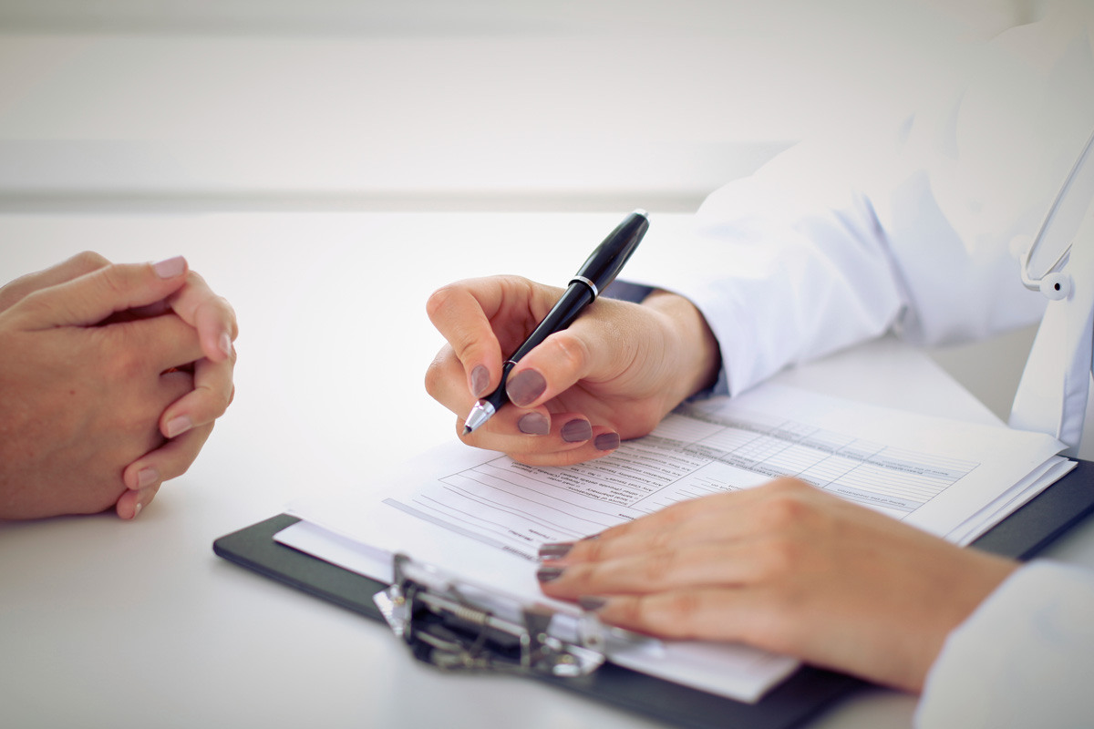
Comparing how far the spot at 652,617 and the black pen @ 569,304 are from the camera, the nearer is the spot at 652,617.
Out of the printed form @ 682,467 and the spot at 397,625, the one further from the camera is the printed form @ 682,467.
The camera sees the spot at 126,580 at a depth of 36.2 cm.
